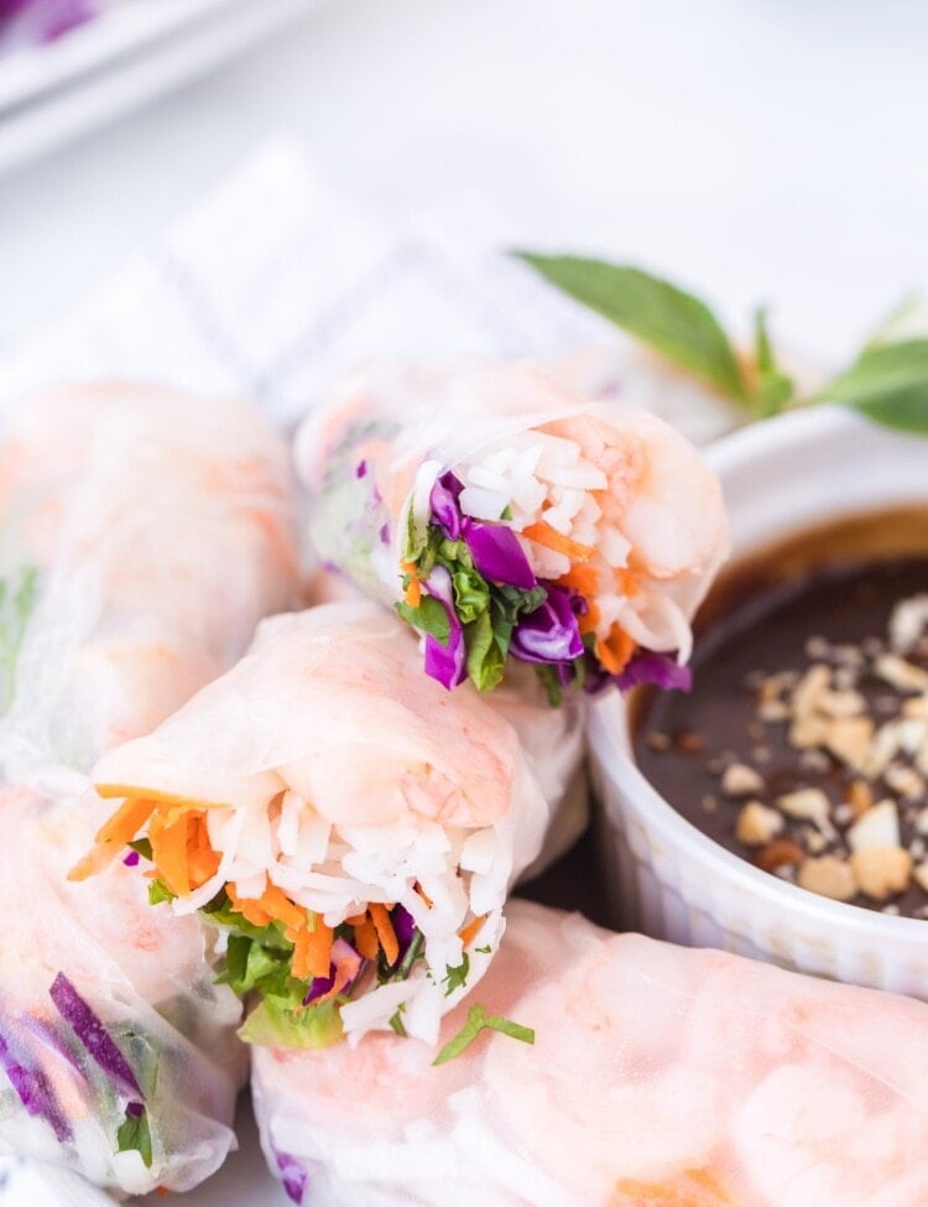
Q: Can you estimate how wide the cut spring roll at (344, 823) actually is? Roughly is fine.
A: 5 cm
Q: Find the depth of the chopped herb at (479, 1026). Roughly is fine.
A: 27 cm
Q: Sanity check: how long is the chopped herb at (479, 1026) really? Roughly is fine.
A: 1 cm
